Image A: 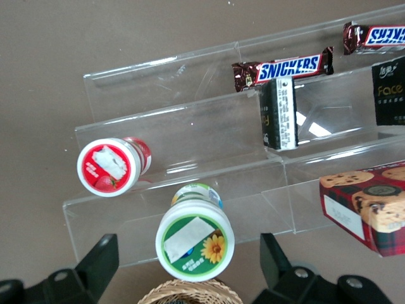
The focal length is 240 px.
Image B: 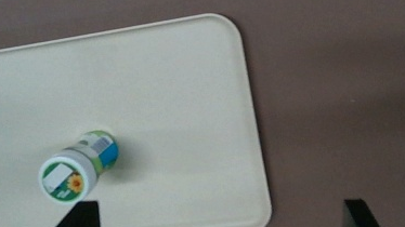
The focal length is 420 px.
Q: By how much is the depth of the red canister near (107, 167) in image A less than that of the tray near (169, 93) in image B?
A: 265 mm
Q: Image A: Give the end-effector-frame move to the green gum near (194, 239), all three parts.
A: 2 mm to the right; 8 mm down; 11 mm forward
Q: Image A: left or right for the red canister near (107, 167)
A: left
